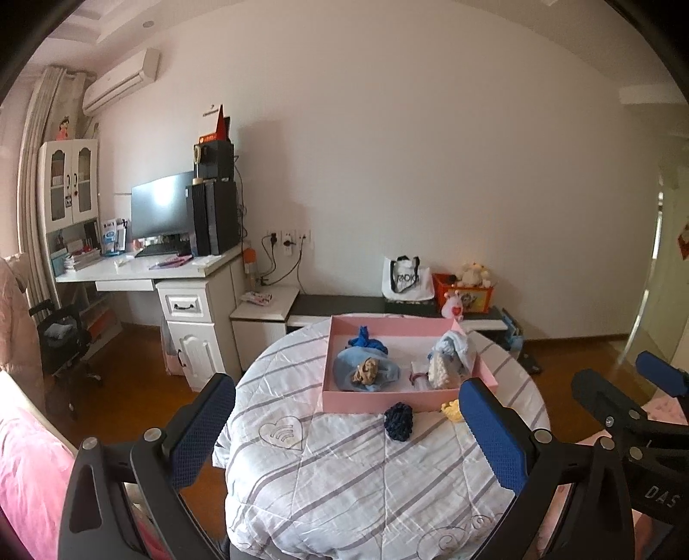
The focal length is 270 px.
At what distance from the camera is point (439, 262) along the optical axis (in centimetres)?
203.3

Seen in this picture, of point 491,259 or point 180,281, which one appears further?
point 491,259

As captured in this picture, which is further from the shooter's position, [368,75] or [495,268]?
[495,268]

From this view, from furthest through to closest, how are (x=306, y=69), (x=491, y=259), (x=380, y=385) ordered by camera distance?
(x=491, y=259) > (x=306, y=69) > (x=380, y=385)

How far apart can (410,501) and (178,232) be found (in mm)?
2185

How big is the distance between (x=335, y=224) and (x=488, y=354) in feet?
4.89

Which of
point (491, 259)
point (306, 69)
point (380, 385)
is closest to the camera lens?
point (380, 385)

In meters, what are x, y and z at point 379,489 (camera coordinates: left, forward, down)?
(-0.050, 0.371, 0.302)

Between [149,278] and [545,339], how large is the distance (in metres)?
3.46

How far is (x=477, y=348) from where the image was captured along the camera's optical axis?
0.74 m

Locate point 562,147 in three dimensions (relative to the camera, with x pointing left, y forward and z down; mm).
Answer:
(-1809, 1520, -1302)

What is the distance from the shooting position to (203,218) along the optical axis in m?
1.58

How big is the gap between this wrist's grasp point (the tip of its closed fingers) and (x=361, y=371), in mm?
481

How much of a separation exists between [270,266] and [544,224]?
2.30m

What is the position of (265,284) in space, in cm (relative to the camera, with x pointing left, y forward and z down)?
(65.1, 213.2, -13.6)

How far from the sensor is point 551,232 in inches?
72.97

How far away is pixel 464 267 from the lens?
203.4 cm

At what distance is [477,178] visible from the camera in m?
1.75

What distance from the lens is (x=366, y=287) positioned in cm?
212.1

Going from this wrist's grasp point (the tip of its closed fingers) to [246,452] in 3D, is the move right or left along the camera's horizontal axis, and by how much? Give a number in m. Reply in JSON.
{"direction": "left", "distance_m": 0.180}

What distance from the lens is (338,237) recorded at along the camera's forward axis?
1.97 m

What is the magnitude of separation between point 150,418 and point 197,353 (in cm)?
66.5

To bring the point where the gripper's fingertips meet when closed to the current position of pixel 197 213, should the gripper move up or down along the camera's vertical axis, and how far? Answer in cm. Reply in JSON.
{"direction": "up", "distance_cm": 60.6}

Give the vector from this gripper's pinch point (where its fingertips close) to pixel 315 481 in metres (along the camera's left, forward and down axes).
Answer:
(0.053, 0.250, 0.258)

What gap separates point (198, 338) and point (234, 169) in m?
1.22

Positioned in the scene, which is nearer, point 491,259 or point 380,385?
point 380,385

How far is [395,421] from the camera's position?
47.8cm
